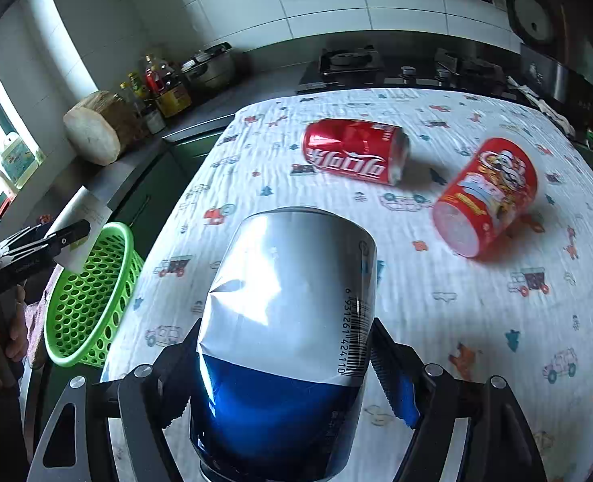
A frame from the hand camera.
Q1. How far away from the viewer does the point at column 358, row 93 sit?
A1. 0.456 metres

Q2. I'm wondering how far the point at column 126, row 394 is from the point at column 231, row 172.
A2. 0.343 metres

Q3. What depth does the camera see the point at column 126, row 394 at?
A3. 0.049 metres

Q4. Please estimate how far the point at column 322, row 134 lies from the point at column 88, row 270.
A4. 0.505 metres

